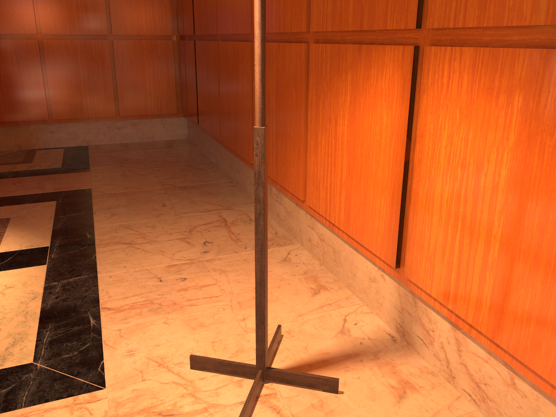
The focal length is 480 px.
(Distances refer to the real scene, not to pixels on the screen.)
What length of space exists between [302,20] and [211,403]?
1617 mm

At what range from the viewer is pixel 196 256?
2471 millimetres

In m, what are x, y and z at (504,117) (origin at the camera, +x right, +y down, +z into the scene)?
(0.55, -0.22, 1.17)

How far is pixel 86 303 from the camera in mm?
2037

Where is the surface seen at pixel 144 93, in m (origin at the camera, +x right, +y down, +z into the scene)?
(-1.39, -1.19, 4.96)

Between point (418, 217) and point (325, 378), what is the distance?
0.59 metres

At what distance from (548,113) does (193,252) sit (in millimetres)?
1841

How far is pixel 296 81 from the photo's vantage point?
2291 mm

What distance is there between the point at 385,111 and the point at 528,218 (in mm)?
645

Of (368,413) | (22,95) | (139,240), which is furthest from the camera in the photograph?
(22,95)

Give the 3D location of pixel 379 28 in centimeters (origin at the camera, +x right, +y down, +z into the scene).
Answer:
(34, -61, 160)

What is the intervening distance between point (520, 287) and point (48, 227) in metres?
2.54

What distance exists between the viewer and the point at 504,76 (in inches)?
45.4

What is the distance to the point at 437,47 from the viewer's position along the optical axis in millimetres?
1356

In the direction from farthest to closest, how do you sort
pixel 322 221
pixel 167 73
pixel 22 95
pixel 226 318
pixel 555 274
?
pixel 167 73, pixel 22 95, pixel 322 221, pixel 226 318, pixel 555 274

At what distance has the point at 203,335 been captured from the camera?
1.82m

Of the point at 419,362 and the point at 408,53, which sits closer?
the point at 408,53

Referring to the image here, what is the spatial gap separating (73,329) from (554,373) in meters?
1.60

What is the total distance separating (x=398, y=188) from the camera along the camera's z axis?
1.62 m

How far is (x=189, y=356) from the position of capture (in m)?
1.71

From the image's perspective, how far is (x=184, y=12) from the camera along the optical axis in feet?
14.7

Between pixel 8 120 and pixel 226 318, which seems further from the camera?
pixel 8 120

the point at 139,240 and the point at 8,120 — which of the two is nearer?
the point at 139,240
